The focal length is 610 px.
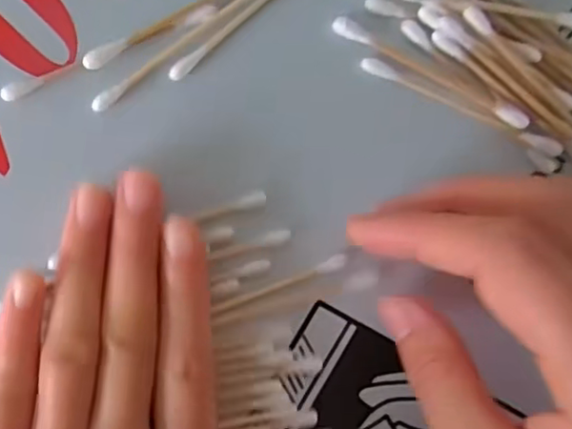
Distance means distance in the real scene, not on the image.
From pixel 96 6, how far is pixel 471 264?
13.2 cm

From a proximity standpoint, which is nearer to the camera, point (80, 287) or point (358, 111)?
point (80, 287)

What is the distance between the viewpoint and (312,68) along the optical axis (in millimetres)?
207

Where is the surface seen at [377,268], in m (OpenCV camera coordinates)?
(0.029, 0.018, 0.213)

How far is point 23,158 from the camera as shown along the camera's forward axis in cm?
18.0

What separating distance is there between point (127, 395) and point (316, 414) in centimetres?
6.8

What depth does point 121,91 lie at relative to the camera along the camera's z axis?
0.186 meters

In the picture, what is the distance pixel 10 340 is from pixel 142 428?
1.83 inches

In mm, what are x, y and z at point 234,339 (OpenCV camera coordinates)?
(-17, 41, 199)

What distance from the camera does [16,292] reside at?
0.543 ft

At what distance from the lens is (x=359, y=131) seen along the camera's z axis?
213 mm

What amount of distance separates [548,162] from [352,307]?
0.082 metres

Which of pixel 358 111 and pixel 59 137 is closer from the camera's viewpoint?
pixel 59 137

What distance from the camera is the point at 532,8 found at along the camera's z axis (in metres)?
0.229

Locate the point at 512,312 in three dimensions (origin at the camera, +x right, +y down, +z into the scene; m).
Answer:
(0.054, 0.024, 0.166)

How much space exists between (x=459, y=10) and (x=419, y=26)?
0.039ft

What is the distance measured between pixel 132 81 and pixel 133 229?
1.84 inches

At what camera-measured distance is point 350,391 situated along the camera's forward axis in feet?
0.708

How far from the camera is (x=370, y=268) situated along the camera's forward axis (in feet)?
0.698

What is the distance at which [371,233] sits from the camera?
187 millimetres
